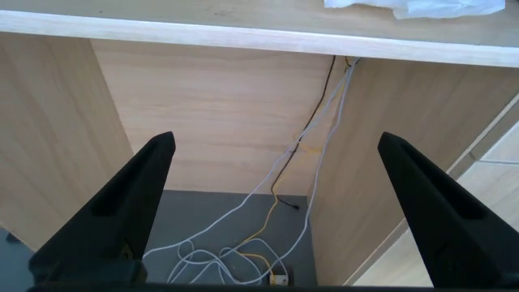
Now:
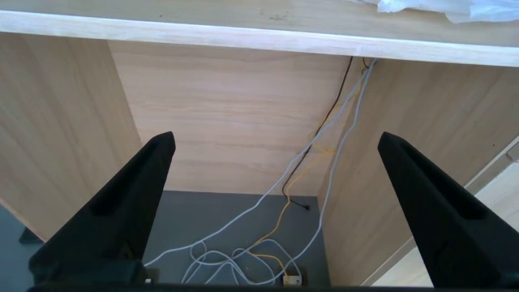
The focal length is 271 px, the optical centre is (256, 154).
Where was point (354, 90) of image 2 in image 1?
[338, 89]
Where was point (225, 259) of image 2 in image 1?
[212, 258]
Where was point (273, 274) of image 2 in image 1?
[260, 273]
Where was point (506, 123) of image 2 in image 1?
[469, 121]
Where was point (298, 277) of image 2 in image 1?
[285, 277]
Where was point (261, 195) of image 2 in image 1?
[247, 194]
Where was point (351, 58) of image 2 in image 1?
[334, 57]
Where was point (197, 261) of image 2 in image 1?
[184, 260]
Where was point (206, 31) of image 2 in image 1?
[154, 27]
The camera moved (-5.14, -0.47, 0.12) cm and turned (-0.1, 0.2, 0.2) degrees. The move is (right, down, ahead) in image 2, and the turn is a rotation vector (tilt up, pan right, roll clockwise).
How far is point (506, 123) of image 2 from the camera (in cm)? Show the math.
Same point in image 1: (469, 121)
Lens distortion: small
Without the rotation = (469, 121) rotated by (0.1, -0.2, -0.2) degrees = (467, 120)
Disparity in x = 467 - 506 = -39 px
Pixels from centre = 467 - 256 = 211 px
Depth = (focal length · move right - pixels from centre · move ahead) / disparity = (271 · (-5.14) - 211 · 0.12) / (-39) = (-1392.94 - 25.32) / (-39) = -1418.26 / (-39) = 36.4 cm
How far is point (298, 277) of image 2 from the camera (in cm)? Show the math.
Same point in image 1: (285, 277)
Lens distortion: small
Without the rotation = (285, 277) rotated by (0.1, -0.2, -0.2) degrees = (284, 276)
Disparity in x = 284 - 298 = -14 px
Pixels from centre = 284 - 256 = 28 px
Depth = (focal length · move right - pixels from centre · move ahead) / disparity = (271 · (-5.14) - 28 · 0.12) / (-14) = (-1392.94 - 3.36) / (-14) = -1396.3 / (-14) = 99.7 cm
